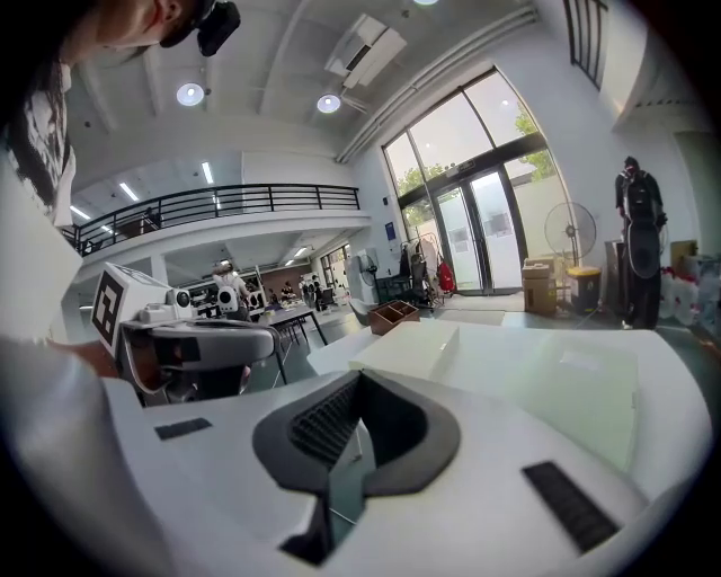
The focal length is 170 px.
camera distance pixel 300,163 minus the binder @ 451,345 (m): 3.58
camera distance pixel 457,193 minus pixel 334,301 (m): -3.29
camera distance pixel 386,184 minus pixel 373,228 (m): -0.77
